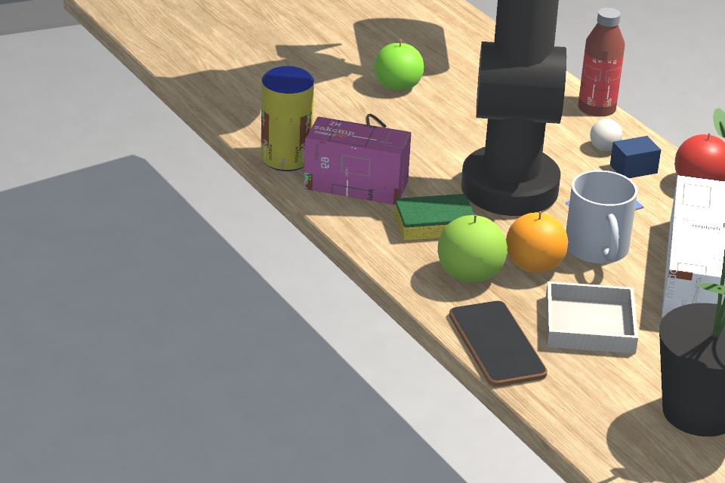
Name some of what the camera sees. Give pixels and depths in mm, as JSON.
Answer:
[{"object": "bottle", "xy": [602, 66], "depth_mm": 2479}, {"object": "tray", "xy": [591, 317], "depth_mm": 2133}]

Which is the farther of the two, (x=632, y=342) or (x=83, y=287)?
(x=83, y=287)

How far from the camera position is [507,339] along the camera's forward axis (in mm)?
2082

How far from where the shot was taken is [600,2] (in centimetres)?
417.1

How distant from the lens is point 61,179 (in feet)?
11.371

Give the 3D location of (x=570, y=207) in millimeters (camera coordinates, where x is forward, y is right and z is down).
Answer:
(2224, 250, -40)

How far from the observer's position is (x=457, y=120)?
249.9 cm

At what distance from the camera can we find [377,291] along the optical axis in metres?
2.179

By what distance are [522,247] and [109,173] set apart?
1.484 meters

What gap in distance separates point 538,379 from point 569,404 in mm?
52

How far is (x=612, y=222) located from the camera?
7.130 ft

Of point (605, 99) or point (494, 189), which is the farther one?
point (605, 99)

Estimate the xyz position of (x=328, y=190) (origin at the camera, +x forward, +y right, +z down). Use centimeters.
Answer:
(233.1, -4.3, -6.4)

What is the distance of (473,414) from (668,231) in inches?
29.05

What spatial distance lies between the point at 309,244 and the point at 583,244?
1.157 m

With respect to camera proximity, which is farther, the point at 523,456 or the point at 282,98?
the point at 523,456

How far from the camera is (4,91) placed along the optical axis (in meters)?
3.727

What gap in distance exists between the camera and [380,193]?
231.4 cm
